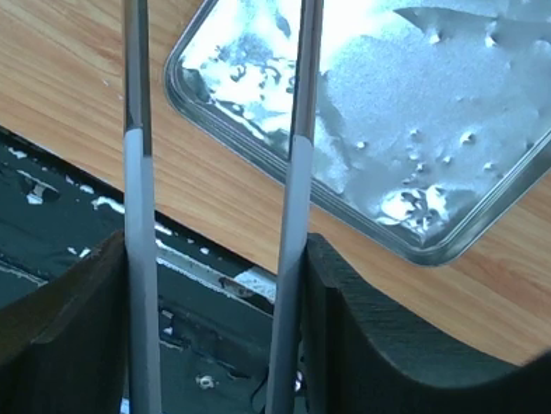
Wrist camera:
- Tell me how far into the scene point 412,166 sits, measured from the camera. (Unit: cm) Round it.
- 31 cm.
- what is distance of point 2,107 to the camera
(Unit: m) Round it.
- 0.28 m.
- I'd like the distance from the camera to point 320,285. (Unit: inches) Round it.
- 4 in.
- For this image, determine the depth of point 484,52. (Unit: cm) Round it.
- 29 cm.
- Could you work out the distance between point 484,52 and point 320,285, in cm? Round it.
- 22 cm.
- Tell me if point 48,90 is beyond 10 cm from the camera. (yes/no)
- Yes.
